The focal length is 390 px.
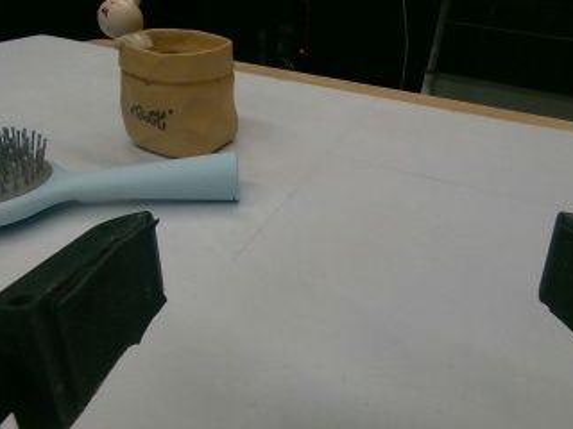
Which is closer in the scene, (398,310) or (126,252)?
(126,252)

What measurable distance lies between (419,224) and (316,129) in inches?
5.86

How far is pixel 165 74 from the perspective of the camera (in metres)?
0.255

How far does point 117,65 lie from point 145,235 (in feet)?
1.578

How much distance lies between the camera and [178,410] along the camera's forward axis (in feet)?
0.469

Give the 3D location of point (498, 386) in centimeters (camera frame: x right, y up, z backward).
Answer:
(8.4, -6.9, -14.7)

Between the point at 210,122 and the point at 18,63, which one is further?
the point at 18,63

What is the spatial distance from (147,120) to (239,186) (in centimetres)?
8.1

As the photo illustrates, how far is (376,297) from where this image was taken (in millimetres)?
185

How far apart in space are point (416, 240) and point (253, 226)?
0.095m

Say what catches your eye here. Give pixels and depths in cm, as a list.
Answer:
- brush (131, 185): 23.7 cm
- pouch (178, 92): 26.2 cm

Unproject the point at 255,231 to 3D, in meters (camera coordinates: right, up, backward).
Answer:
(-0.018, -0.010, -0.227)

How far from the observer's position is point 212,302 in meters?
0.184

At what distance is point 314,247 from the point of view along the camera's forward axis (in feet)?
0.707

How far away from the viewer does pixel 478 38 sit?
142.2cm

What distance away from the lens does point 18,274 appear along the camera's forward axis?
20.0cm

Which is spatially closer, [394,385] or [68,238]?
[394,385]

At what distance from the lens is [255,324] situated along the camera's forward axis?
0.174 meters
